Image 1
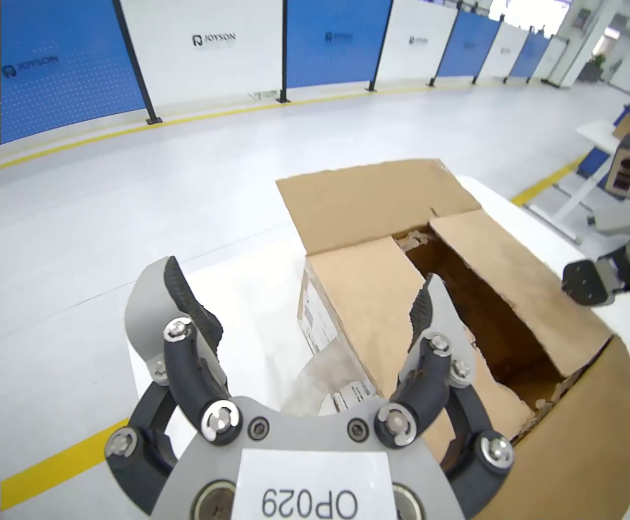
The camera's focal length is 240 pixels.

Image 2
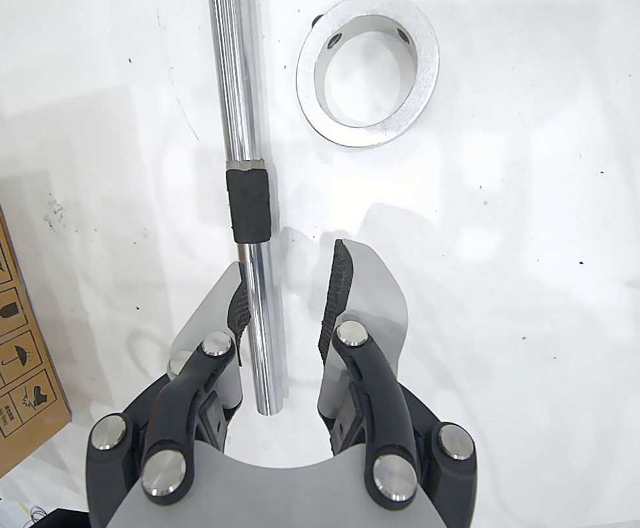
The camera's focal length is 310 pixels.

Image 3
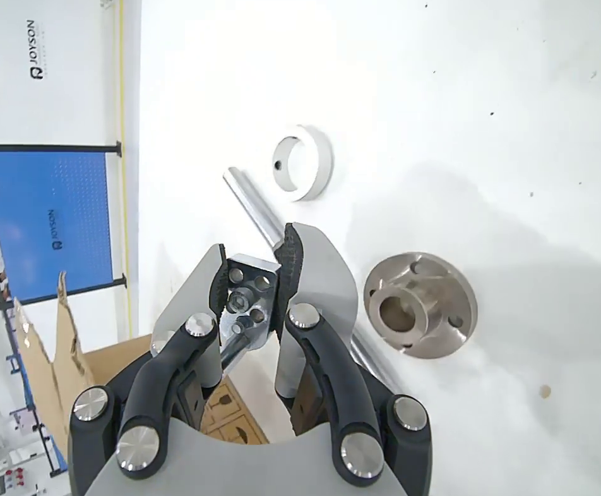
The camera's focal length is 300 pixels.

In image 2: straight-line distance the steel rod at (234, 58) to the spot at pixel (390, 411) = 0.4 feet
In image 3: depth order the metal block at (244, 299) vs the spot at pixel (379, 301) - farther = the spot at pixel (379, 301)
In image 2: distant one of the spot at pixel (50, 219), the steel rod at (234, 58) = the spot at pixel (50, 219)
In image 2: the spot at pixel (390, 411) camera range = 0.2 feet
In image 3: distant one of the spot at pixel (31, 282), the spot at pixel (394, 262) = the spot at pixel (31, 282)
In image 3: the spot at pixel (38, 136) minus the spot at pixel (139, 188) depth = 5.3 feet
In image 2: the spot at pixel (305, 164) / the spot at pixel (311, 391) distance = 0.4 feet
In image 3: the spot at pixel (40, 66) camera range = 6.3 feet
